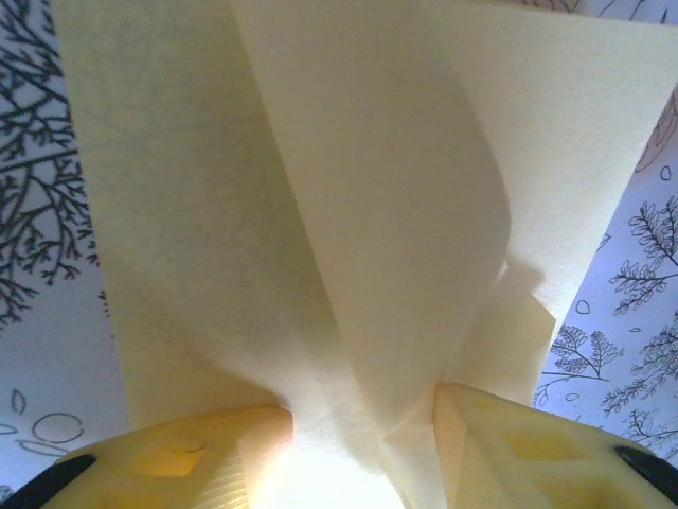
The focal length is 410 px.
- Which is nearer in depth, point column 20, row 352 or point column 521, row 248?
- point column 20, row 352
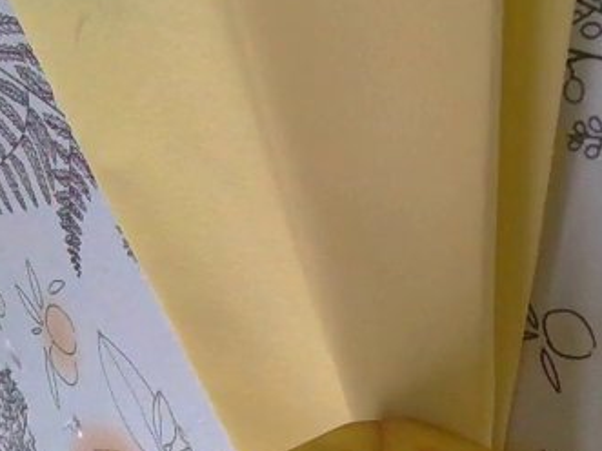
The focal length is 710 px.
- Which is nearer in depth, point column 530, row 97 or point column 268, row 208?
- point column 530, row 97
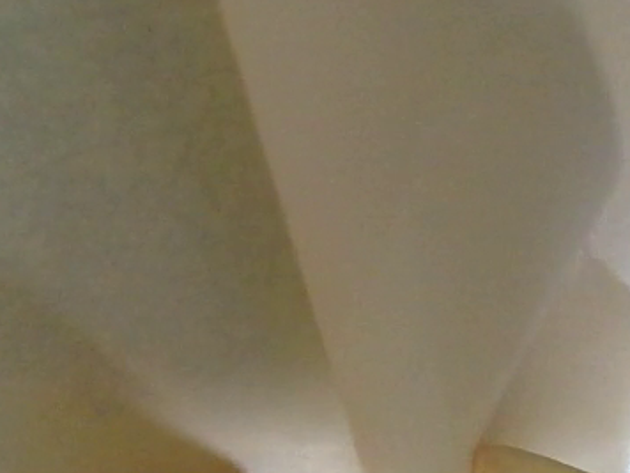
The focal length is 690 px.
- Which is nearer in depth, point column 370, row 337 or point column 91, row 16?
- point column 91, row 16
